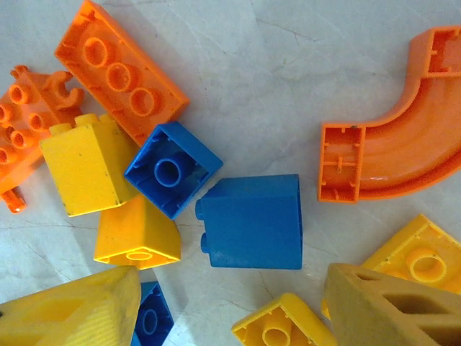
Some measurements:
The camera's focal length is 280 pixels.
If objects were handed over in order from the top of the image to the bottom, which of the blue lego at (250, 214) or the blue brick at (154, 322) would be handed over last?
The blue brick
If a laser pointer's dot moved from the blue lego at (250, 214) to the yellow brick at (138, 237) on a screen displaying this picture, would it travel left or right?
Left
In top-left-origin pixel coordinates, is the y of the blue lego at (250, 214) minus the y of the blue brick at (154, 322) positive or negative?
Negative
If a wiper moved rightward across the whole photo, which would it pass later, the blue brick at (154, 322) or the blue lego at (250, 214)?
The blue lego
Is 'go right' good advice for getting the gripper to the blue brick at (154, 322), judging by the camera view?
No
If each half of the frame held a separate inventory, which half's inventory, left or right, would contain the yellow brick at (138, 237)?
Left
